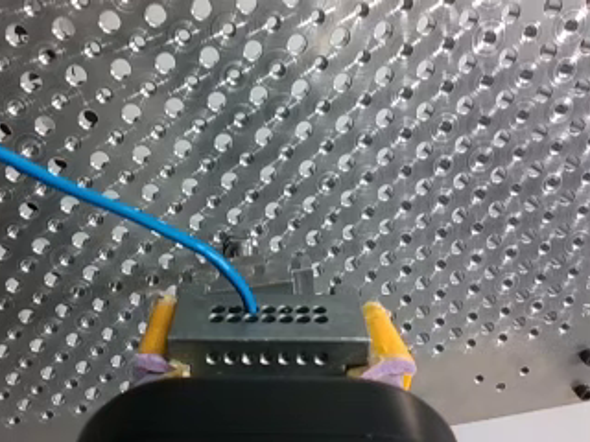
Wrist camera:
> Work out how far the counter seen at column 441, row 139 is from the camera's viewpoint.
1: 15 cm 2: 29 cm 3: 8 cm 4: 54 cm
2: 29 cm
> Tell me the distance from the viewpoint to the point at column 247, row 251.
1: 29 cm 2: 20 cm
1: 29 cm
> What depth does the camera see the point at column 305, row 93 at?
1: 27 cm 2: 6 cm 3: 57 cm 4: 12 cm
1: 27 cm
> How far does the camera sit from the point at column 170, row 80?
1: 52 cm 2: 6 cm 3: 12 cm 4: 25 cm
4: 25 cm
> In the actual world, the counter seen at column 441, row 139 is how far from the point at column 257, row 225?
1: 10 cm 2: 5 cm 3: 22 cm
1: 10 cm
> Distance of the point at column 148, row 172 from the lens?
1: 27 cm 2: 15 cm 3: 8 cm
1: 27 cm
